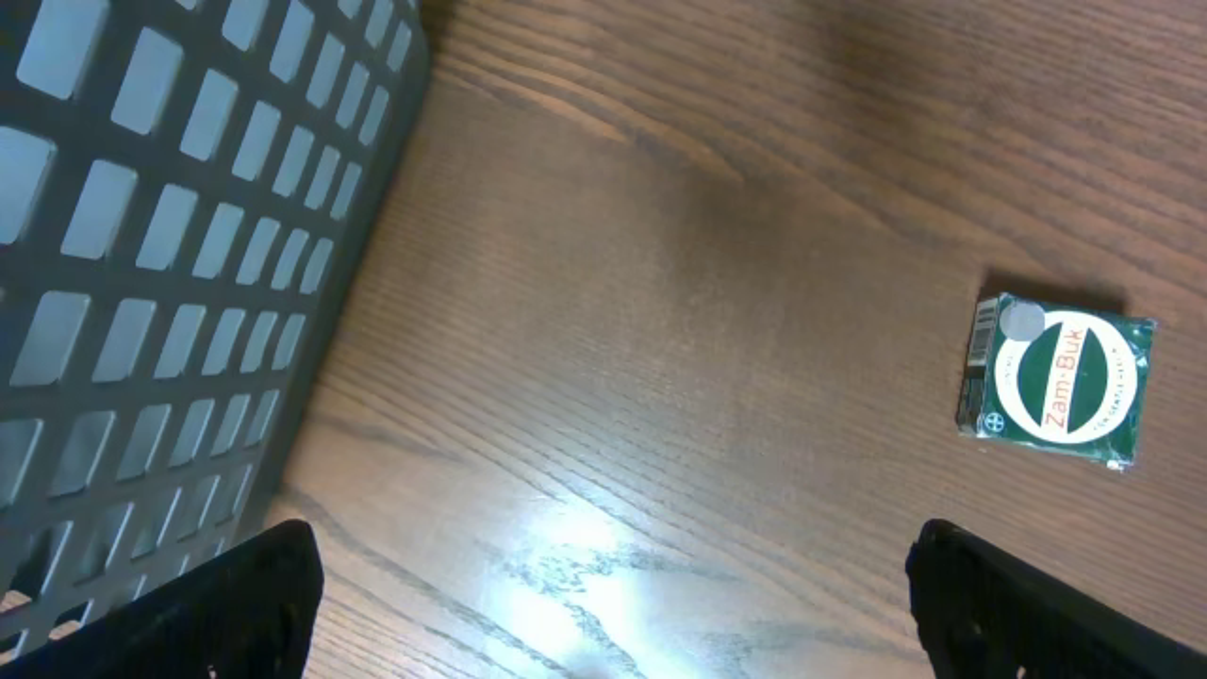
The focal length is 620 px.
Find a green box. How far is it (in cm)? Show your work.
Location: (1058, 357)
Opposite edges: (1043, 449), (1068, 308)
Size in pixels = sqrt((1068 - 1043)^2 + (449 - 308)^2) = 143 px
Real size ≈ 6.1 cm
Depth = focal length * real size / size in pixels = 620 * 6.1 / 143 = 26.4 cm
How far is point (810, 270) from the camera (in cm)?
29.7
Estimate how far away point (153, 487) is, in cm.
21.5
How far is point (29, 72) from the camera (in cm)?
12.9
